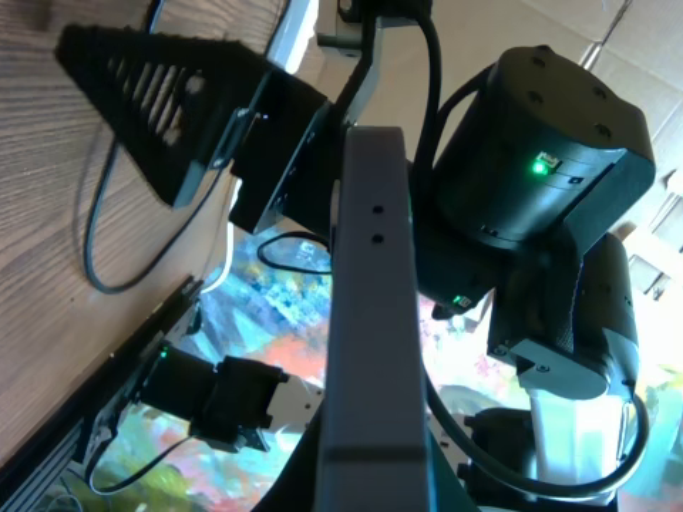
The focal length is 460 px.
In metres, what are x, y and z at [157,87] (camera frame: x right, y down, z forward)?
(-0.070, -0.064, 0.182)

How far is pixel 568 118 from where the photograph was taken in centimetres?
15.0

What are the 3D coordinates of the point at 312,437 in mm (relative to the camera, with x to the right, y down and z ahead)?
(-5, 29, 75)

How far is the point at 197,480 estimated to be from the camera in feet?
4.602

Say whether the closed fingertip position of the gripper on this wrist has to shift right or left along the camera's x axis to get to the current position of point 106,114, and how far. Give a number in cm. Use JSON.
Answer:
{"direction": "left", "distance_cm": 9.9}

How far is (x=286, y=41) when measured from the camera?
0.489 metres

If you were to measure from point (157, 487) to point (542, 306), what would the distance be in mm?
1549

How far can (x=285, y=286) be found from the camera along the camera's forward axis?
1.108 metres

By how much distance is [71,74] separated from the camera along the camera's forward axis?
0.193 m

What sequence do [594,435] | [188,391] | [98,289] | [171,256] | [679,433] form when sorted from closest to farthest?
[594,435]
[98,289]
[188,391]
[171,256]
[679,433]

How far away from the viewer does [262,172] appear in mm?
189

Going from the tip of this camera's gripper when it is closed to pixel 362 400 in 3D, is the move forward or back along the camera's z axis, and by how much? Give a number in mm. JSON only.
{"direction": "back", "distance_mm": 24}

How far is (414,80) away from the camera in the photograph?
87.2 centimetres

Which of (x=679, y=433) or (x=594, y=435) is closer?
(x=594, y=435)

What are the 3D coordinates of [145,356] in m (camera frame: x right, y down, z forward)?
(-0.191, 0.098, 0.467)

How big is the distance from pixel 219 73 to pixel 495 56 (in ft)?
2.622

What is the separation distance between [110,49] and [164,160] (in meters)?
0.051

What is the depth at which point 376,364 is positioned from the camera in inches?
2.93

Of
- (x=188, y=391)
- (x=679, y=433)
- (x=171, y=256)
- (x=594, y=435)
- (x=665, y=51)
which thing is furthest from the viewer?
(x=679, y=433)

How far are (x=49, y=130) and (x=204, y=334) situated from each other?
1.012 m

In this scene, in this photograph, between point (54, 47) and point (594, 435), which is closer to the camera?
point (54, 47)

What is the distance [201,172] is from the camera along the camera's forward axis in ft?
0.595

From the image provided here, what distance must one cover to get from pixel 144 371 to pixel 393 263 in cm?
44.1

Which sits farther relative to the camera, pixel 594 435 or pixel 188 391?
pixel 188 391

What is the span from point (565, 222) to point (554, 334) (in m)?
0.050

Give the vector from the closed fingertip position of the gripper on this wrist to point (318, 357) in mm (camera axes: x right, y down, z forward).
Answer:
(-64, 223, 1080)

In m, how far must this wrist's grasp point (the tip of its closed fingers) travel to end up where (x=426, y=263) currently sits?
0.122
